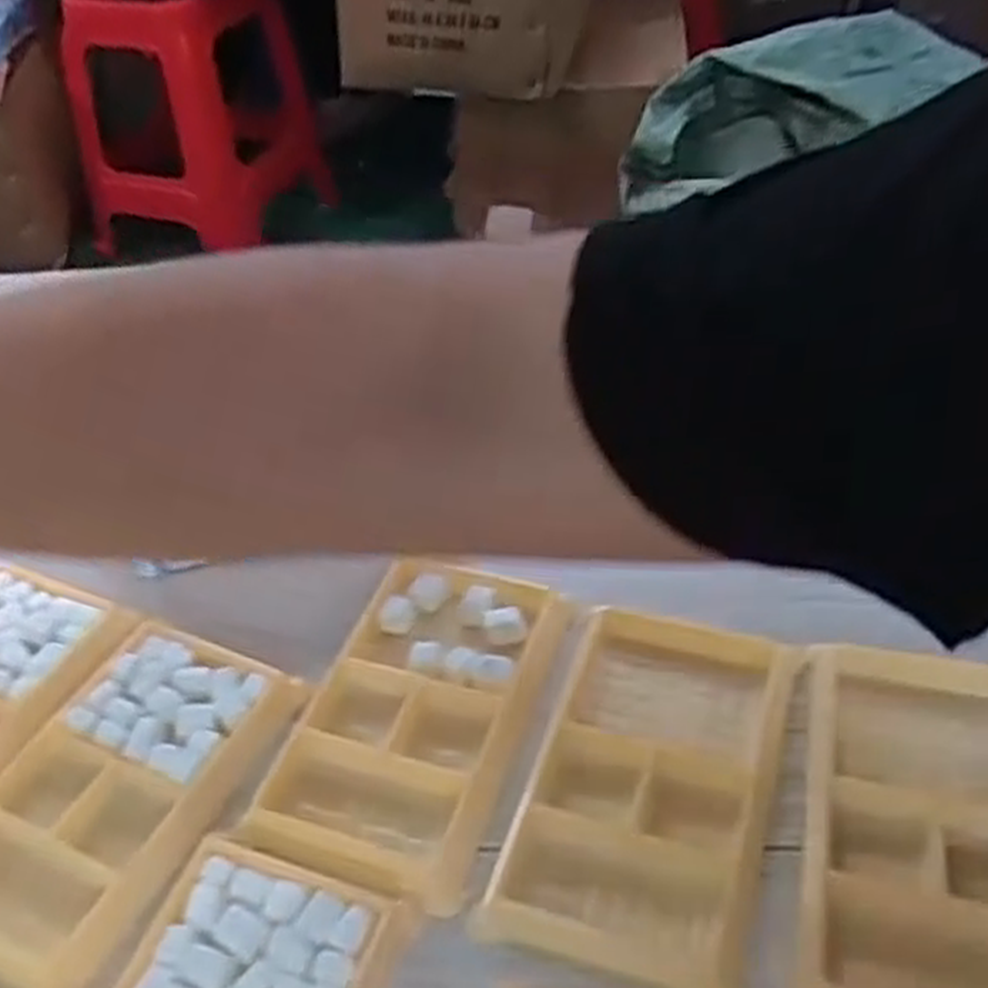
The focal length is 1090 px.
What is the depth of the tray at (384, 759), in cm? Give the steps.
Edge pixels: (462, 568), (344, 880)
True size ≈ 12.1 cm
Size in the image = √((462 − 344)² + (880 − 568)²) = 334 px
Distance from the camera = focal length × true size / size in the image = 1090 × 12.1 / 334 = 39.5 cm
